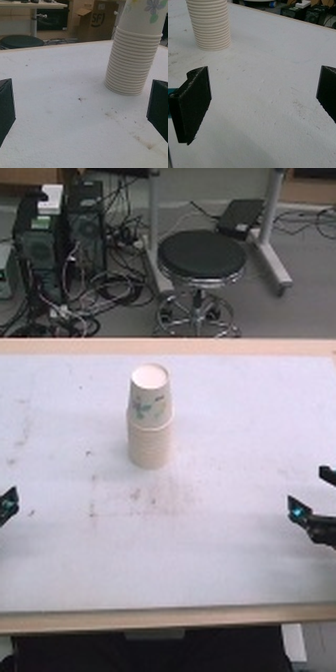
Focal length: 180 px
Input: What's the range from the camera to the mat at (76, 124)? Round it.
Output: Looks like 23 cm.
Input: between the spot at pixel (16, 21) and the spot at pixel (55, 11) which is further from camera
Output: The spot at pixel (55, 11) is the farther one.
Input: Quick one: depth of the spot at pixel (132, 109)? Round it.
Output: About 28 cm from the camera.
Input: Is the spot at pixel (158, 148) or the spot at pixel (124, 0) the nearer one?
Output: It's the spot at pixel (158, 148).
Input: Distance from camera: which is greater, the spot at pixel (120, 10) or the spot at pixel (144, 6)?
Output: It would be the spot at pixel (120, 10).
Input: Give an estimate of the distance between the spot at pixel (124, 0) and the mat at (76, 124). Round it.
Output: Roughly 224 cm.
